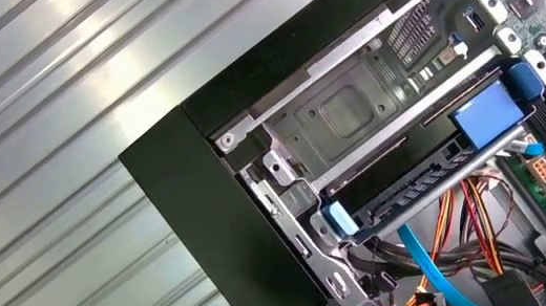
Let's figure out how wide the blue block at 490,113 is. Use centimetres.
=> 2.7 cm
